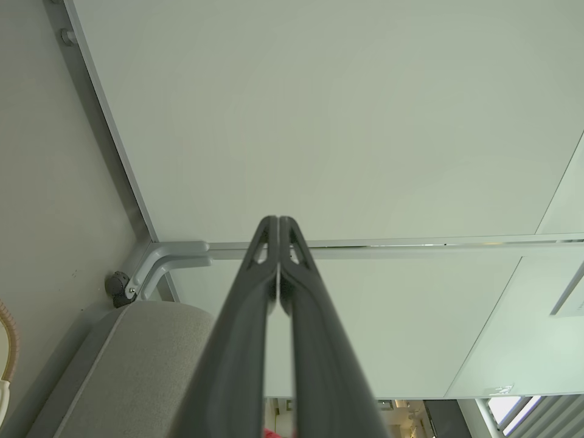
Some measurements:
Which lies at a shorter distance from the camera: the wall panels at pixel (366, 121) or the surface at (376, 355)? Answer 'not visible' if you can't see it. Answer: the wall panels at pixel (366, 121)
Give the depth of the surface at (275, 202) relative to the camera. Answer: 848 millimeters
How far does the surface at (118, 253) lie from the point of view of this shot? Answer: 848 millimeters
